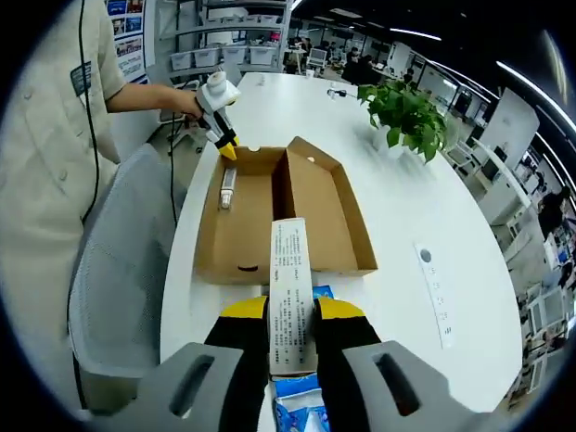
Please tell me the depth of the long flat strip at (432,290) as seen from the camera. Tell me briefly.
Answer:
Somewhere near 35.0 cm.
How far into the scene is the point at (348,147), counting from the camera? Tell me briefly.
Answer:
65.8 cm, roughly.
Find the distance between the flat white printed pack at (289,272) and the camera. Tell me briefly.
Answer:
Approximately 12.3 cm.
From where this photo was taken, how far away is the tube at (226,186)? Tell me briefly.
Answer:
Somewhere near 42.3 cm.
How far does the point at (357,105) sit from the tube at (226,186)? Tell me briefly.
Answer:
~104.6 cm
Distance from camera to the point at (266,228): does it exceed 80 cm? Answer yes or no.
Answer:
no
